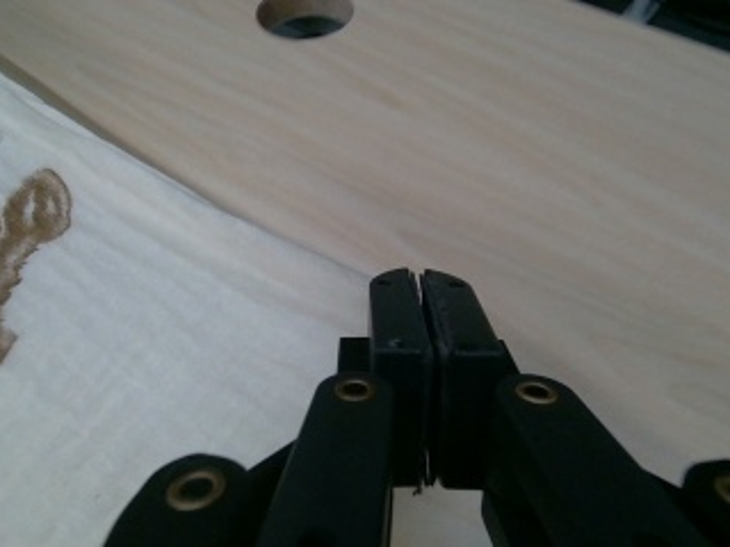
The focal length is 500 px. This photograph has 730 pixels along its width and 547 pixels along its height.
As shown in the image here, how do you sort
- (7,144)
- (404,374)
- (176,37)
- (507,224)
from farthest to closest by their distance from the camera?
(176,37) > (7,144) > (507,224) > (404,374)

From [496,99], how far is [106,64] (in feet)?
0.600

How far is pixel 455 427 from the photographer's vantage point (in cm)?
7.7

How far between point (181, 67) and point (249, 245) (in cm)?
11.0

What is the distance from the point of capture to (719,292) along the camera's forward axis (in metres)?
0.164

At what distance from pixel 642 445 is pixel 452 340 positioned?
0.098m

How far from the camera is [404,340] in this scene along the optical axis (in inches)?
3.16

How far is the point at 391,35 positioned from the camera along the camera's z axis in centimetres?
23.7

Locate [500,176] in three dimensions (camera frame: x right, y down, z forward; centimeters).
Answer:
(5.3, -3.8, 19.2)

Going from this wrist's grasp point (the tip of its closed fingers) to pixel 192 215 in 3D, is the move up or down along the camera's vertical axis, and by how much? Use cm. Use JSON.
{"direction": "up", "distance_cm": 3.1}

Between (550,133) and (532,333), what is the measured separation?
91mm

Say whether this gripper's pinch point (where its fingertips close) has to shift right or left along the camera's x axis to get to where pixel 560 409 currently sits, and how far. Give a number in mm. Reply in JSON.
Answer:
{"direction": "right", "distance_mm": 17}

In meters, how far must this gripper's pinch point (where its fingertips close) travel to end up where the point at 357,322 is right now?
0.054

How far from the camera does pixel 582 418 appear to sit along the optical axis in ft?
0.212

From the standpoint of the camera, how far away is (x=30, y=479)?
14.3 cm

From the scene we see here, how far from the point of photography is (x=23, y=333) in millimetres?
166

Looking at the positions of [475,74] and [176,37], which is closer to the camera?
[475,74]

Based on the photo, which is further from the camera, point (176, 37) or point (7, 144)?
point (176, 37)

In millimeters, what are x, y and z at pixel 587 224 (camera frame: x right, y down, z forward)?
(81, -18, 180)

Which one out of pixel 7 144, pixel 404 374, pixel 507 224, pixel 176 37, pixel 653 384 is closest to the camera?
pixel 404 374

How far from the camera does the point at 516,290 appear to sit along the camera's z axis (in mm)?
168

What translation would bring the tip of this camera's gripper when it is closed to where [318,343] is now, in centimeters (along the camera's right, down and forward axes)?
(-2.4, 1.4, 4.9)

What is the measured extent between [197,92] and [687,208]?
20.7 cm

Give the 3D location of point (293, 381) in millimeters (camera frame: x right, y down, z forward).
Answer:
(-22, 34, 155)

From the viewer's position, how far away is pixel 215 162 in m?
0.201

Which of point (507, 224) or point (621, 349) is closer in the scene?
point (621, 349)

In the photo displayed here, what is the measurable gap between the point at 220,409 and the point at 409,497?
62 millimetres
